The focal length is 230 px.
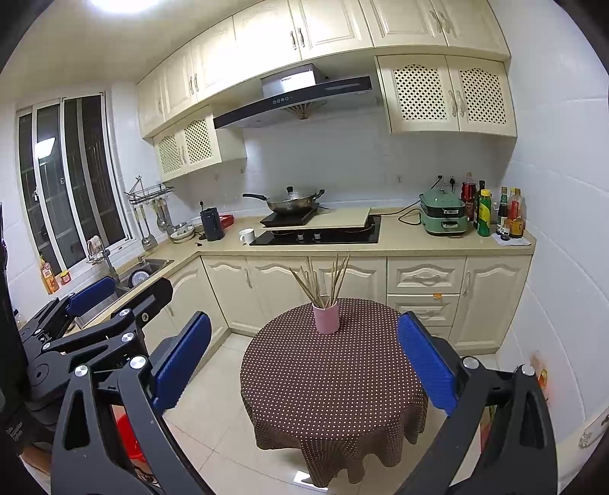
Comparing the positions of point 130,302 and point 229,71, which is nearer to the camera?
point 130,302

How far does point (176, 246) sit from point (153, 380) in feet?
6.07

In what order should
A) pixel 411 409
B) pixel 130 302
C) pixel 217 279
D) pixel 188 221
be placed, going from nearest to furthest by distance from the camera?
pixel 130 302 → pixel 411 409 → pixel 217 279 → pixel 188 221

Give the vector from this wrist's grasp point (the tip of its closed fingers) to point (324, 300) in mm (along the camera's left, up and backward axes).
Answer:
(-66, -135, -629)

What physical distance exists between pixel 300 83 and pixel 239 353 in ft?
5.90

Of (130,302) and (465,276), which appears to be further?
(465,276)

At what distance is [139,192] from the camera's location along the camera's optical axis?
1.52 m

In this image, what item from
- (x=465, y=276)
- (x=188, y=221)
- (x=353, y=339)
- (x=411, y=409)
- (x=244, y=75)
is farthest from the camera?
(x=188, y=221)

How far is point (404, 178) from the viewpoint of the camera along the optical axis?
1371 mm

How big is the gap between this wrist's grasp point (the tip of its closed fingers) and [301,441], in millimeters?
497

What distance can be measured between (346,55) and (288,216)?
3.180ft

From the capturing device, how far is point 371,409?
447 mm

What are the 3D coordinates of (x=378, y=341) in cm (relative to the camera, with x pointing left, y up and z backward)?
(-22.8, -28.7, -65.7)

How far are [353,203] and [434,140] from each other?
70.5 cm

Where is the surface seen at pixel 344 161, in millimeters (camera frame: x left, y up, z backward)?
(-269, 573, -1469)

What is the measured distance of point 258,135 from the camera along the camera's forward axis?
1.58 meters

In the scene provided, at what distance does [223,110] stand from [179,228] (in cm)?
100.1

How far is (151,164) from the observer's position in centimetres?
159.2

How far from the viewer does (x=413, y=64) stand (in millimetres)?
805

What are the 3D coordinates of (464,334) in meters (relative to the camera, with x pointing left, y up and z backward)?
(-0.933, -0.502, -1.060)

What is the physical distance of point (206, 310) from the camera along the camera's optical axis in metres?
1.53

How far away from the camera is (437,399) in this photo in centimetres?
7.3

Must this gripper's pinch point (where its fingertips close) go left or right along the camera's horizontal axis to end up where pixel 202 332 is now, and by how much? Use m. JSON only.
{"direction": "left", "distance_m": 0.051}

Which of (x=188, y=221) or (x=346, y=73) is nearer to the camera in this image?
(x=346, y=73)

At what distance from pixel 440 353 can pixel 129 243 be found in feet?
6.54

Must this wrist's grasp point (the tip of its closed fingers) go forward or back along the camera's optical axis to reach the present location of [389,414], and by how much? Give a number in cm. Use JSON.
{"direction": "forward", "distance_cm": 29.3}

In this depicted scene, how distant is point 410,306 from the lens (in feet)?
3.65
